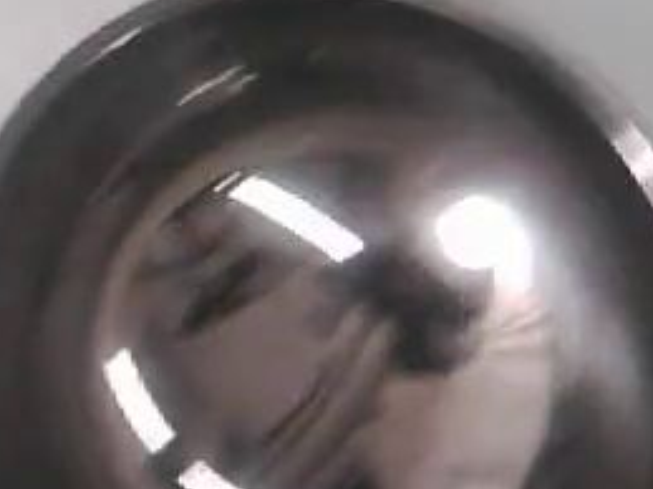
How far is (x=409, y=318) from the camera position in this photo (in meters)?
0.197

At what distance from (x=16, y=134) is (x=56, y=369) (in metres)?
0.035

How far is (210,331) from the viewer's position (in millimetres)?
189

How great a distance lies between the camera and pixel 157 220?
0.608 ft

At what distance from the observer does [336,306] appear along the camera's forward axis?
0.194 meters

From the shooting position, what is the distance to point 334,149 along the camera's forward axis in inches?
7.50

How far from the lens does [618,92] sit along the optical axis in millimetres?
263

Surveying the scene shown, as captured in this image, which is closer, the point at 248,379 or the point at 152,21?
the point at 152,21

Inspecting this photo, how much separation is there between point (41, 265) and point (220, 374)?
1.31 inches

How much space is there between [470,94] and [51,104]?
2.46 inches

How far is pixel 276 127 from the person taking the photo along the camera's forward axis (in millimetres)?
188

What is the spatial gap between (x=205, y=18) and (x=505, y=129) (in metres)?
0.049

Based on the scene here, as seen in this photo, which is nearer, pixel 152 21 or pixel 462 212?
pixel 152 21

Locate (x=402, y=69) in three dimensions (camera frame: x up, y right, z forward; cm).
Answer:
(2.6, 1.1, 18.6)

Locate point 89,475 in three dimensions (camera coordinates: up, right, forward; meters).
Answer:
(-0.033, -0.034, 0.176)

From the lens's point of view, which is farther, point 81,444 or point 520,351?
point 520,351

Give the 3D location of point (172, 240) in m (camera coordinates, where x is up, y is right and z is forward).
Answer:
(0.001, -0.023, 0.187)

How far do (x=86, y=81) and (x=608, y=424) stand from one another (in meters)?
0.095

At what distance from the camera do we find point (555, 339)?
199 millimetres

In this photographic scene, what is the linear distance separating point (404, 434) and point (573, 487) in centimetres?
2.8

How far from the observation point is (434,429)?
0.196 meters
